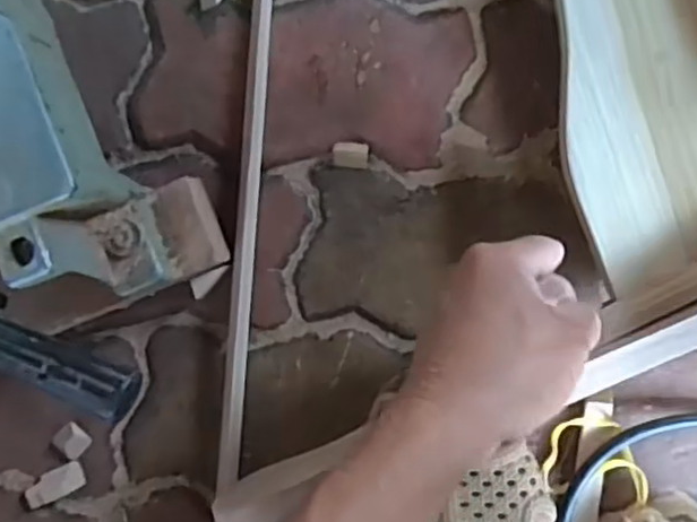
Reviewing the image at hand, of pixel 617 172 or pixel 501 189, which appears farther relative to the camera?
pixel 501 189

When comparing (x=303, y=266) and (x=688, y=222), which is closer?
(x=688, y=222)

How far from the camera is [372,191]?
48.8cm

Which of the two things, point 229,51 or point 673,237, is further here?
point 229,51

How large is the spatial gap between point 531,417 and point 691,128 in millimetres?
217

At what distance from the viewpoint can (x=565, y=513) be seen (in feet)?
1.523

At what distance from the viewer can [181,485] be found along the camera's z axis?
0.508 metres

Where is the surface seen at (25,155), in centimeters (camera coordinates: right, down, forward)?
(-16.2, -5.4, 37.7)

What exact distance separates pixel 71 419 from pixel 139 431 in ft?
0.144

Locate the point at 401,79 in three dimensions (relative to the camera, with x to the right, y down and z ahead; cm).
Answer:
(3.5, -12.2, 48.2)

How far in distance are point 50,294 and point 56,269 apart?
0.245 feet

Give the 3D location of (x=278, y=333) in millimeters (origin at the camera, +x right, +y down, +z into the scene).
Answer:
(-46, 48, 499)

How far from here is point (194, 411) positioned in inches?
19.62

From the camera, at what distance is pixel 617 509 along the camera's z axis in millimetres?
471

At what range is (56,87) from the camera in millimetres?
390

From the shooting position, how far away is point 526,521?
44.3 cm

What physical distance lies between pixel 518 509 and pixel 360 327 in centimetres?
15.0

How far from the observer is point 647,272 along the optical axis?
420mm

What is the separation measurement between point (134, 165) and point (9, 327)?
0.497ft

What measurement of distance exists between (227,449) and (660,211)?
0.308 m

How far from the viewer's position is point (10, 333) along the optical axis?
38.7 centimetres
